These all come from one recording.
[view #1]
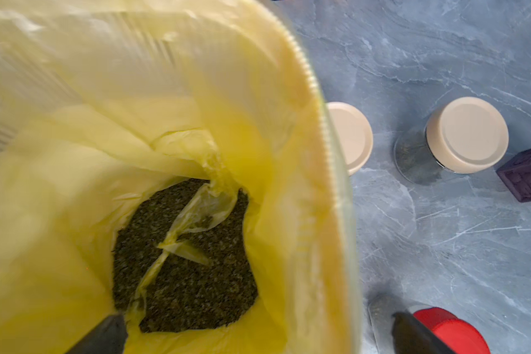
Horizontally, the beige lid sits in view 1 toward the right.
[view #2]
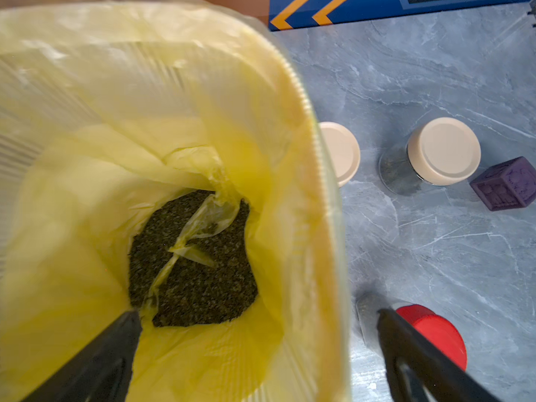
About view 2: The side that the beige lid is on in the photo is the right.
